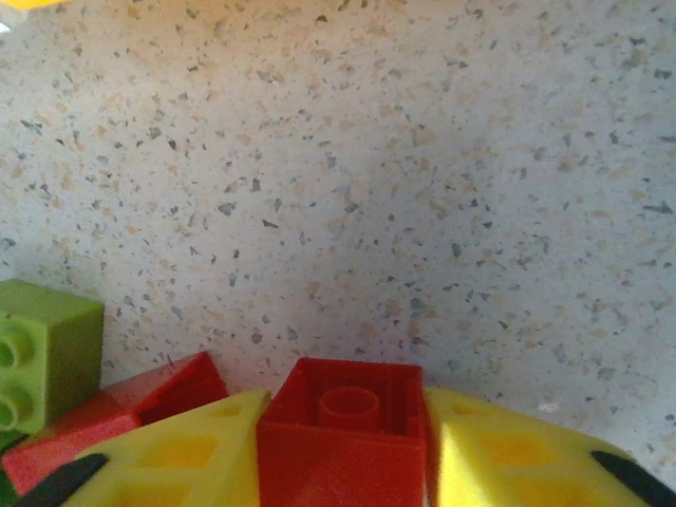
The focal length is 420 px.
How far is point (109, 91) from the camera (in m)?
0.10
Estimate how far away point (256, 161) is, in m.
0.10
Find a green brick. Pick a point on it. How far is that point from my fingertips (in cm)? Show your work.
Where the fingertips would meet: pixel (345, 411), depth ≈ 9.3 cm
Green brick: pixel (50, 327), depth ≈ 10.1 cm
Forward = object depth − fingertip depth = 10.1 − 9.3 = 0.8 cm
Right of the fingertips ≈ -7.3 cm
Down from the fingertips ≈ -1.7 cm
Total distance = √(forward² + right² + down²) = √(0.8² + (-7.3)² + (-1.7)²) = 7.5 cm
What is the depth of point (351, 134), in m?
0.10
